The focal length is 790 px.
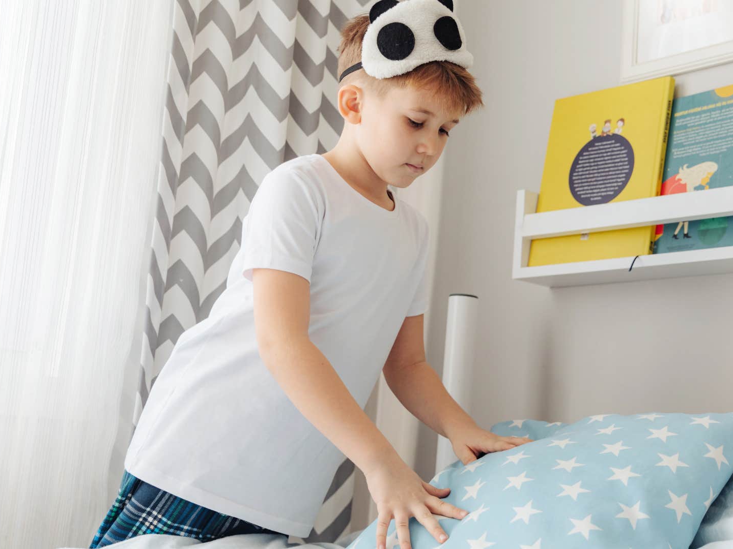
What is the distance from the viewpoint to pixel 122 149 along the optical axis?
136 centimetres

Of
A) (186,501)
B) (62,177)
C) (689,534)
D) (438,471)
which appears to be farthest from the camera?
(438,471)

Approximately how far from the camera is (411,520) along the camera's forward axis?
2.64ft

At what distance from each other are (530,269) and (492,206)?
0.91 ft

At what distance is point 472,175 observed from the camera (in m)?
1.78

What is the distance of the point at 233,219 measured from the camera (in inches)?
58.8

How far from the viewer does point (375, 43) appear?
99cm

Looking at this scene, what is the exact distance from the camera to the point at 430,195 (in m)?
1.84

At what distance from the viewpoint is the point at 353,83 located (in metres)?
1.04

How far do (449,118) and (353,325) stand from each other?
294 millimetres

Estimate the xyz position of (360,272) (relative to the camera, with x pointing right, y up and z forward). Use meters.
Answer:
(-0.01, 0.00, 1.01)

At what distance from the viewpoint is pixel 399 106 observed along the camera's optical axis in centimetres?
99

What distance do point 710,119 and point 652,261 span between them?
0.27 m

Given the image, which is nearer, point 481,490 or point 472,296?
point 481,490

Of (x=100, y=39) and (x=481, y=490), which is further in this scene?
(x=100, y=39)

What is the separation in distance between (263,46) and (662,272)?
0.87 meters

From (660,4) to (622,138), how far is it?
0.28 m

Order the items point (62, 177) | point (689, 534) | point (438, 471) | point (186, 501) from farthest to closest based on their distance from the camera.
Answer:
point (438, 471) → point (62, 177) → point (186, 501) → point (689, 534)

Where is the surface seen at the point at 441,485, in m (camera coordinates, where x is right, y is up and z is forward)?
(0.08, -0.24, 0.89)

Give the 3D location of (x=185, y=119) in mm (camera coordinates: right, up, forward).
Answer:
(-332, 284, 1446)

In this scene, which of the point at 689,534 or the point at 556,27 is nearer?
the point at 689,534

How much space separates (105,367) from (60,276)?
0.17 metres

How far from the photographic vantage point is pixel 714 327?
52.6 inches
